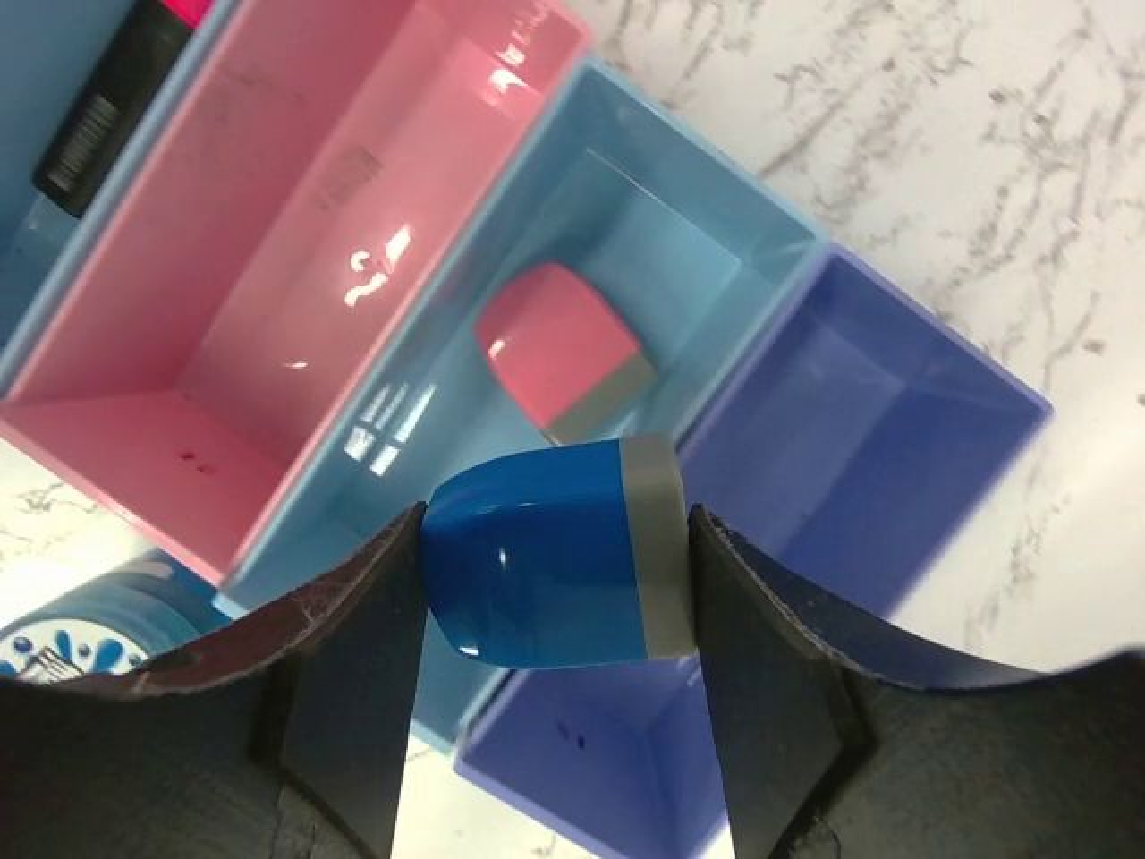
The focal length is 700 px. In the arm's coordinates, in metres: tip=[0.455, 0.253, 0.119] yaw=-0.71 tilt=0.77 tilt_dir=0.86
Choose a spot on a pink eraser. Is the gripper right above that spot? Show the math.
Pink eraser: pixel (562, 353)
Going straight down, the gripper lands at: (560, 528)
Gap right in the picture ≈ 0.001 m
Gap up in the picture ≈ 0.038 m
Picture right, in the arm's axes = (cos(yaw), sin(yaw)) = (cos(-0.71), sin(-0.71)) = (0.758, -0.652)
Picture up, in the arm's axes = (-sin(yaw), cos(yaw)) = (0.652, 0.758)
Move = gap right × picture right + gap up × picture up = 0.001 × (0.758, -0.652) + 0.038 × (0.652, 0.758) = (0.026, 0.028) m
Goal = tip + move = (0.455, 0.253) + (0.026, 0.028) = (0.481, 0.281) m
Distance to move = √(0.026² + 0.028²) = 0.038 m
Lined up (within 0.02 m)? 0.038 ≥ 0.02, so no
